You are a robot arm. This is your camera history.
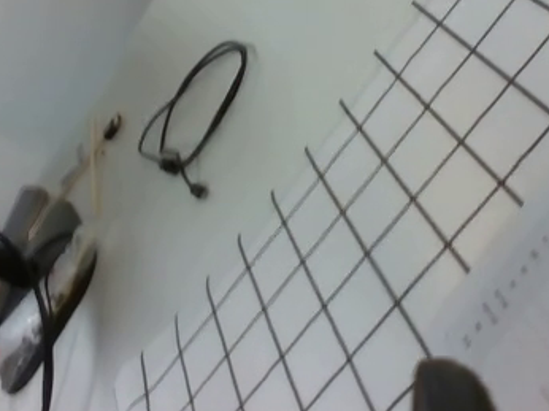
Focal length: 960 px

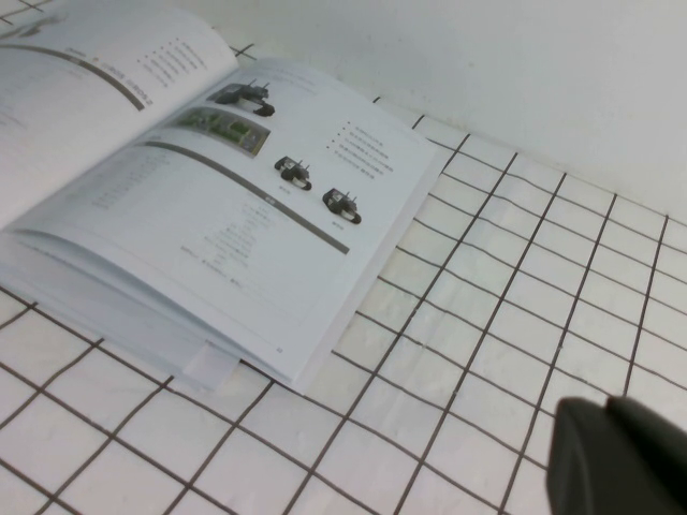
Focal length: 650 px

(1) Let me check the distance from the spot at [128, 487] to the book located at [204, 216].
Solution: About 17.3cm, straight-line.
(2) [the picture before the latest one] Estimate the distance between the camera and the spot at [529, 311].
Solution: Estimated at 40.1cm.
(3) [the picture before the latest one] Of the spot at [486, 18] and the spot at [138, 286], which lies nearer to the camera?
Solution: That's the spot at [486, 18].
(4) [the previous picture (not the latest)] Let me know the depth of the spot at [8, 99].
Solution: Looks like 117.5cm.
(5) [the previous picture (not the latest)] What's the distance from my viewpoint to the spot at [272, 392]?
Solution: It's about 54.3cm away.
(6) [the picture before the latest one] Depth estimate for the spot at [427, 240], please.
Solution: I'd estimate 51.1cm.
